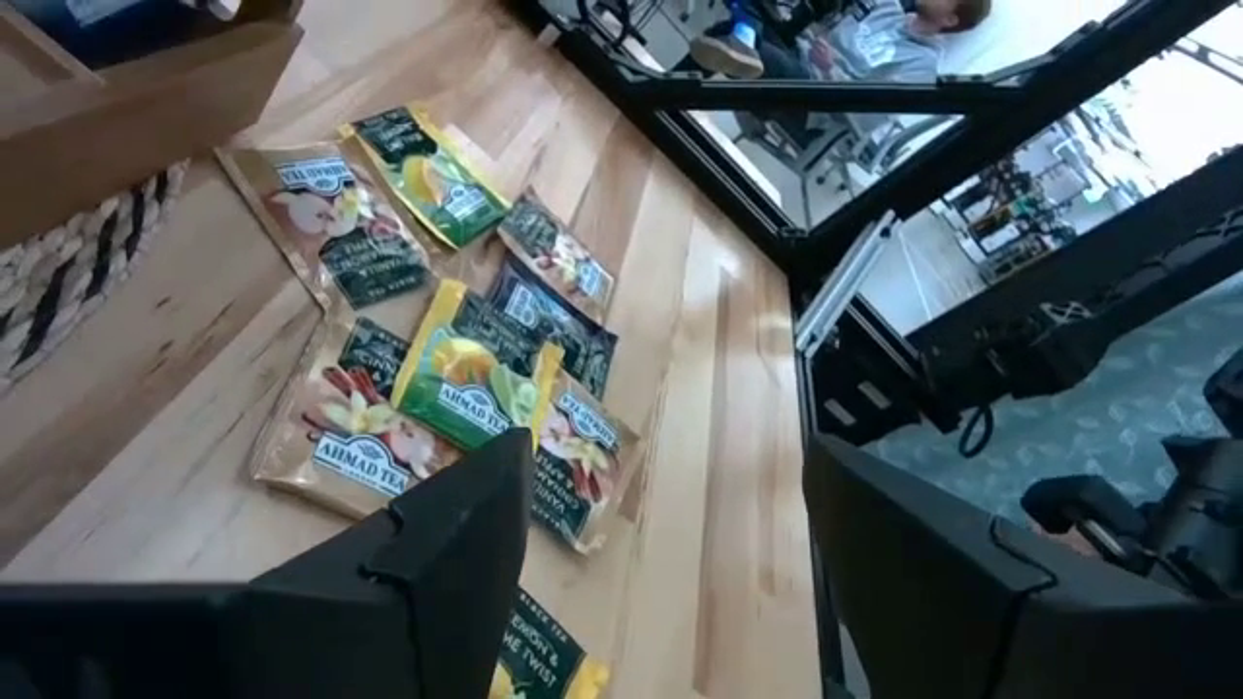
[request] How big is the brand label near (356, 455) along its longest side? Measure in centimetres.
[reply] 3.0 cm
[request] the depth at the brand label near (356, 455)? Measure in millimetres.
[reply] 207 mm
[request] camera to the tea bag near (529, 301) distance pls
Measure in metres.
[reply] 0.311 m
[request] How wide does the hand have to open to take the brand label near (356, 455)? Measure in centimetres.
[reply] 1.6 cm
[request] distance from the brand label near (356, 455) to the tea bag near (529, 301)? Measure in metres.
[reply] 0.126 m
